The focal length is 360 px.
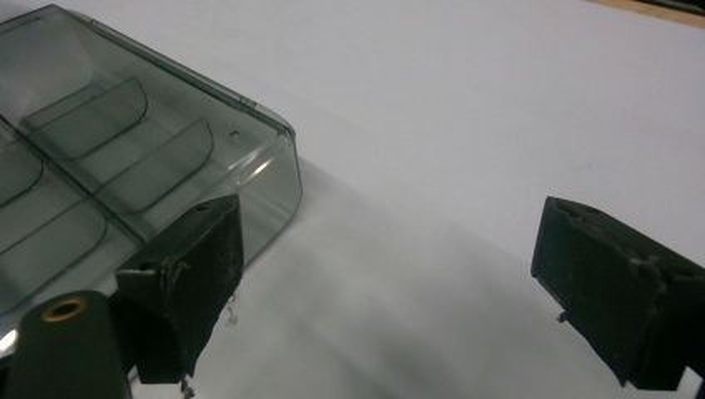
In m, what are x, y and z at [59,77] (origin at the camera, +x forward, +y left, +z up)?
(0.222, 0.182, 0.076)

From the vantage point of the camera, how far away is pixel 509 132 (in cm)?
20.5

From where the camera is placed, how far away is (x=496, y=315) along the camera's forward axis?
14.0 centimetres

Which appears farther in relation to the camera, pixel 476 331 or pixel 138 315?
pixel 476 331

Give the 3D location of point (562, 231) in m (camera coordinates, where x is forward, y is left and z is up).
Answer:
(0.083, -0.049, -0.008)

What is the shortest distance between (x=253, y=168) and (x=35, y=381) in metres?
0.089

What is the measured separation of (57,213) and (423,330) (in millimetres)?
175

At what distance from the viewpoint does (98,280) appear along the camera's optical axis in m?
0.149

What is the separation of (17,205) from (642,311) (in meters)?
0.240

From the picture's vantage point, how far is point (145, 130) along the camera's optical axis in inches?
8.08

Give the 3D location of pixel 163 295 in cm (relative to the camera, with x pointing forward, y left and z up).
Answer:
(6.0, 3.1, -1.6)

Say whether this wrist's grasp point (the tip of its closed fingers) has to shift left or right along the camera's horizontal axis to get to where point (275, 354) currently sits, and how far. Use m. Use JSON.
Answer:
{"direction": "left", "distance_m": 0.037}

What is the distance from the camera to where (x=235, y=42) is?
26.8 cm

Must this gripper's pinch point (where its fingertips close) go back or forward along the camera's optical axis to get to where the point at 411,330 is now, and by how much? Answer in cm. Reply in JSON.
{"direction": "forward", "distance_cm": 2.5}

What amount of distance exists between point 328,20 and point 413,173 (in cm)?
17.2

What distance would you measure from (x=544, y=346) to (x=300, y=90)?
189mm

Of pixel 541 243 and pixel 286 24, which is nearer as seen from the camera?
pixel 541 243

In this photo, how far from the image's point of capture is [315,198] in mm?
176

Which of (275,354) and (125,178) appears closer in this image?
(275,354)

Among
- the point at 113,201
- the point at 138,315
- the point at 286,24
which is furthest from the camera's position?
the point at 286,24

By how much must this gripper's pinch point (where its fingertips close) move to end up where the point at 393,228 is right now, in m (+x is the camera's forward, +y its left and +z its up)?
(0.053, -0.010, -0.007)

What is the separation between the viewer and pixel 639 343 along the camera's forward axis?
63 mm

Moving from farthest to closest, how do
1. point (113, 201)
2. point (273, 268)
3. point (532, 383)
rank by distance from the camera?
point (113, 201), point (273, 268), point (532, 383)

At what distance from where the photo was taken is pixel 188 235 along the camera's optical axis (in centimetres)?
7.2

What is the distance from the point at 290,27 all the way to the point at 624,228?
271 mm

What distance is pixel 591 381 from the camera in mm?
126

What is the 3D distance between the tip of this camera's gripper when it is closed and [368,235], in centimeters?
5.2
